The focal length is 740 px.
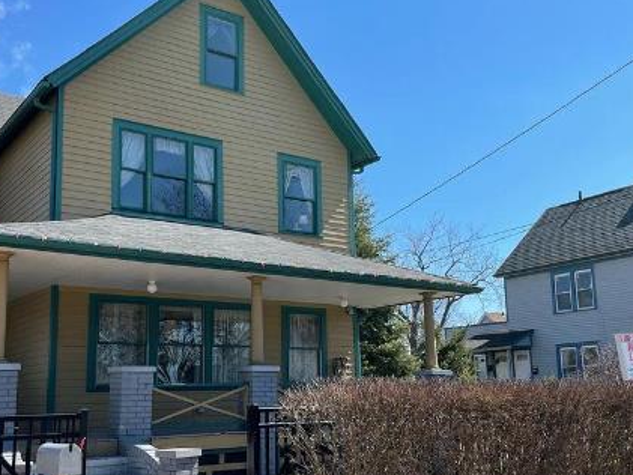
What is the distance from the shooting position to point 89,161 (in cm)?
1267

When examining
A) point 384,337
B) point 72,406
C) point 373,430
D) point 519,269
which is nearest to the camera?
point 373,430

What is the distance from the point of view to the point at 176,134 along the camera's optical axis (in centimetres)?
1389

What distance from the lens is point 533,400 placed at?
341 inches

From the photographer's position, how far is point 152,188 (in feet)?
44.0

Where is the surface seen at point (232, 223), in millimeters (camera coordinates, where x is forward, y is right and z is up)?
(14302, -1644, 277)

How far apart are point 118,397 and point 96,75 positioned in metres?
6.05

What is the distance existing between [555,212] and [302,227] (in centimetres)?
1976

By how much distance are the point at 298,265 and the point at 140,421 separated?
3493 mm

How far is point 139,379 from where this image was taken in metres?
10.0

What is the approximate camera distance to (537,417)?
863 cm

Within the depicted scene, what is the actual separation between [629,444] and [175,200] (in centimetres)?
850

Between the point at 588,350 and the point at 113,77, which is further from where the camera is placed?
the point at 588,350

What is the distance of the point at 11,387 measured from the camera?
9031 mm

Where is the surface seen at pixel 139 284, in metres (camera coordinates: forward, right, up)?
(12.31, -3.00, -0.80)

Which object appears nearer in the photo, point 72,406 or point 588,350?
point 72,406

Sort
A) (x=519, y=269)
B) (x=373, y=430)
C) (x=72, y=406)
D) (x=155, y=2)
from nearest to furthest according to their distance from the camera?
1. (x=373, y=430)
2. (x=72, y=406)
3. (x=155, y=2)
4. (x=519, y=269)

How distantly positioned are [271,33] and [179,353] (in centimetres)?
712

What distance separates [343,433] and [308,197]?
8.90 m

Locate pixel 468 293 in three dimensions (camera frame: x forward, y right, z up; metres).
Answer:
(14.45, 2.93, -1.10)

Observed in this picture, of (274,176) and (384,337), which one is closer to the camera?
(274,176)

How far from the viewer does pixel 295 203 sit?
15505 mm

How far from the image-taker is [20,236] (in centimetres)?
902
